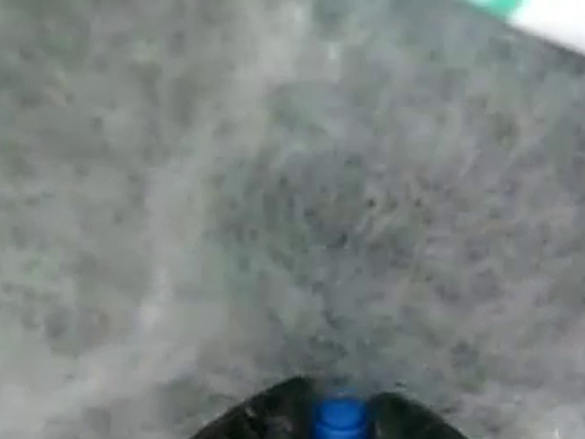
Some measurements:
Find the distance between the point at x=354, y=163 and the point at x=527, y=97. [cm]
Close to 2.3 cm.
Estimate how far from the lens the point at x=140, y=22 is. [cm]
9.8 cm or so.
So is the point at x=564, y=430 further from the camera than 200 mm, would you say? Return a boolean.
False
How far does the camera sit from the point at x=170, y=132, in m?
The point at x=170, y=132 sits about 0.103 m away.
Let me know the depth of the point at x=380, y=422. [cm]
The depth is 11.2 cm.
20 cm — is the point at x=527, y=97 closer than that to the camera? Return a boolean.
True
